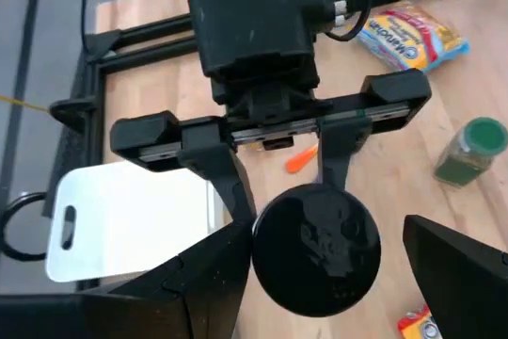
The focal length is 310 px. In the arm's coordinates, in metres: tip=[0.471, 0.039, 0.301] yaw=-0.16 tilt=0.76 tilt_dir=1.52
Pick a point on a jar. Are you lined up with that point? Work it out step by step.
Jar: pixel (480, 141)
Spot straight below the gripper: (333, 280)
Gap right in the picture ≈ 0.160 m
Gap up in the picture ≈ 0.127 m
Picture right, in the arm's axes = (cos(yaw), sin(yaw)) = (cos(-0.16), sin(-0.16)) = (0.987, -0.159)
Picture up, in the arm's axes = (-sin(yaw), cos(yaw)) = (0.159, 0.987)
Move = gap right × picture right + gap up × picture up = 0.160 × (0.987, -0.159) + 0.127 × (0.159, 0.987) = (0.178, 0.100) m
Target = tip + move = (0.471, 0.039) + (0.178, 0.100) = (0.649, 0.139) m
Distance to move = √(0.178² + 0.100²) = 0.204 m
Lined up (within 0.02 m)? 0.204 ≥ 0.02, so no
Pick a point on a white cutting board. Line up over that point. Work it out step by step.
White cutting board: pixel (148, 212)
Spot straight below the gripper: (333, 280)
Gap right in the picture ≈ -0.223 m
Gap up in the picture ≈ 0.077 m
Picture right, in the arm's axes = (cos(yaw), sin(yaw)) = (cos(-0.16), sin(-0.16)) = (0.987, -0.159)
Picture up, in the arm's axes = (-sin(yaw), cos(yaw)) = (0.159, 0.987)
Move = gap right × picture right + gap up × picture up = -0.223 × (0.987, -0.159) + 0.077 × (0.159, 0.987) = (-0.208, 0.111) m
Target = tip + move = (0.471, 0.039) + (-0.208, 0.111) = (0.263, 0.150) m
Distance to move = √((-0.208)² + 0.111²) = 0.236 m
Already lined up (within 0.02 m)? 0.236 ≥ 0.02, so no
